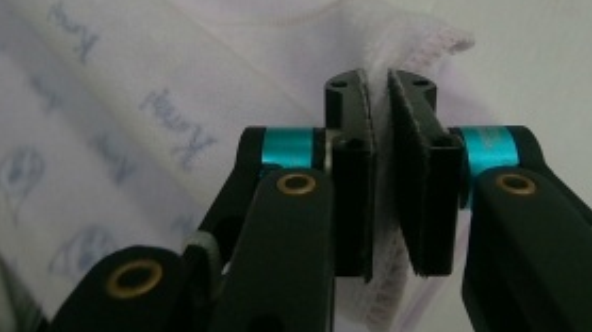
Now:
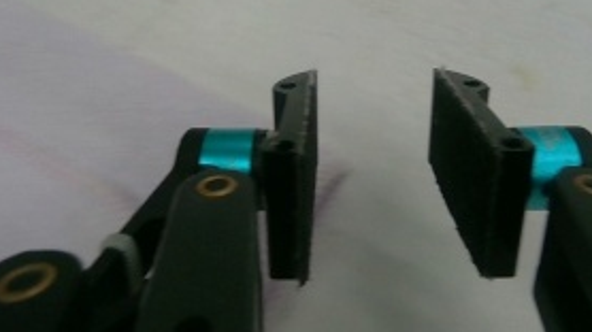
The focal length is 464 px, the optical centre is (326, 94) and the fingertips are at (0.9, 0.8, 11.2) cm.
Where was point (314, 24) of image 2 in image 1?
[504, 19]
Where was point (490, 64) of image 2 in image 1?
out of view
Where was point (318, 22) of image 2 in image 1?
[508, 17]
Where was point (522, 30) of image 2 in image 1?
out of view
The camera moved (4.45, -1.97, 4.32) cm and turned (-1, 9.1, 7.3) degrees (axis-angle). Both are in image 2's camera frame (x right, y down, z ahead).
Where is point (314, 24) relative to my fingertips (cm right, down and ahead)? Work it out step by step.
In image 1: (504, 19)
Lens distortion: small
Corrected for the turn = (504, 19) rotated by (1, -9.1, -7.3) degrees = (413, -2)
Disparity in x = 413 - 314 = 99 px
Pixels from centre = 413 - 326 = 87 px
Depth = (focal length * move right - pixels from centre * move ahead) / disparity = (464 * 4.45 - 87 * 4.32) / 99 = (2064.8 - 375.84) / 99 = 1688.96 / 99 = 17.1 cm
Right of the camera = (x - centre x) * depth / focal length = (314 - 326) * 17.1 / 464 = -0.4 cm
Down from the camera = (y - centre y) * depth / focal length = (24 - 94) * 17.1 / 464 = -2.6 cm
Offset = (right, down, depth) - fingertips = (-0.4, -2.6, 17.1) - (0.9, 0.8, 11.2) = (-1.3, -3.4, 5.9) cm
Is that point where the fingertips would close? no
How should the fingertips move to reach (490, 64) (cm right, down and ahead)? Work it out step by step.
In image 1: out of view, so can't triangulate
Depth by eye ~ 15.0 cm
Right of the camera = (x - centre x) * depth / focal length = (490 - 326) * 15.0 / 464 = 5.3 cm
Down from the camera = (y - centre y) * depth / focal length = (64 - 94) * 15.0 / 464 = -1.0 cm
Offset = (right, down, depth) - fingertips = (5.3, -1.0, 15.0) - (0.9, 0.8, 11.2) = (4.4, -1.8, 3.8) cm
Is that point where the fingertips would close? no
